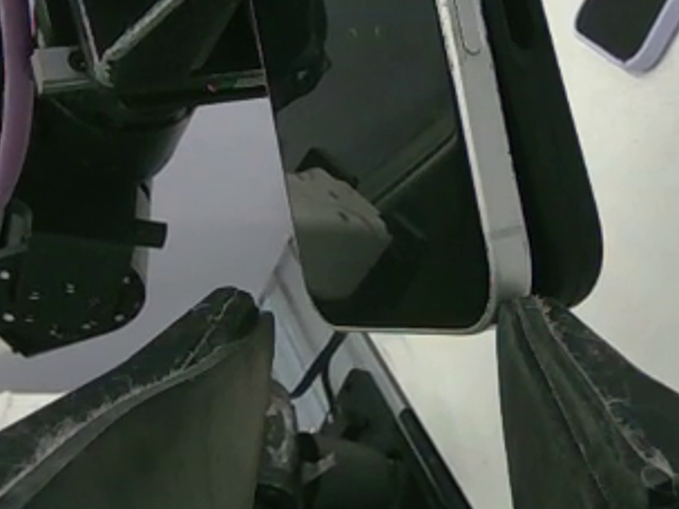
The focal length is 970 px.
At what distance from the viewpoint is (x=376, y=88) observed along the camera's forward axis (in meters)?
0.166

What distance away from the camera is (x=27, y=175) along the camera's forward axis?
0.335m

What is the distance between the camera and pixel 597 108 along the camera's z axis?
526 millimetres

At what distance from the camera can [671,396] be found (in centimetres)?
9.7

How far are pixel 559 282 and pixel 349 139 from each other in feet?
0.177

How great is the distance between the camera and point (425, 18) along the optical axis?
148 mm

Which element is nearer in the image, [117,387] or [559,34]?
[117,387]

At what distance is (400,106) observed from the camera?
16.0 cm

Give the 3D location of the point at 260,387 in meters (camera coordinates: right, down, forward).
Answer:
(-0.011, 0.019, 0.146)

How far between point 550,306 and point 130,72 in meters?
0.128

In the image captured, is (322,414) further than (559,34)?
Yes

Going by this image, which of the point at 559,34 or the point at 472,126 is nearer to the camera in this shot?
the point at 472,126

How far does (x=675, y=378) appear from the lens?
427 millimetres

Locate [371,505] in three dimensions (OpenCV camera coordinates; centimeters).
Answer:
(2.0, 14.2, 56.1)

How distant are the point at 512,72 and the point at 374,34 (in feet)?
0.100

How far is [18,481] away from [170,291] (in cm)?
77.2

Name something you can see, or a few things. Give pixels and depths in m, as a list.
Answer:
- black phone case (532, 99): 0.144 m

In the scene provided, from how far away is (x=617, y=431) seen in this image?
8.7 cm
